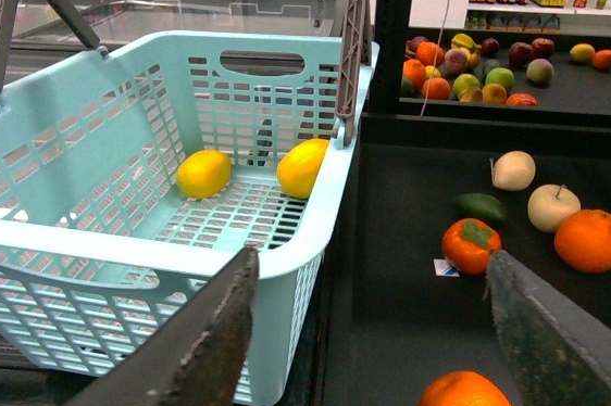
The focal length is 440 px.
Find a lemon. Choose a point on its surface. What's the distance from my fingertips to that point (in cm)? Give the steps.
Where the fingertips would meet: at (371, 262), depth ≈ 10.2 cm
Lemon: at (204, 172), depth ≈ 52.9 cm
Ahead = object depth - fingertip depth = 52.9 - 10.2 = 42.7 cm
Right of the fingertips ≈ -16.5 cm
Down from the fingertips ≈ -2.0 cm
Total distance = sqrt(ahead^2 + right^2 + down^2) = sqrt(42.7^2 + (-16.5)^2 + (-2.0)^2) = 45.8 cm
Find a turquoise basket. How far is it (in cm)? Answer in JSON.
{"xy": [98, 248], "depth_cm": 20.1}
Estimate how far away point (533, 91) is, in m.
1.36
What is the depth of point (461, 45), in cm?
162.6
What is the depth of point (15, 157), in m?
0.34
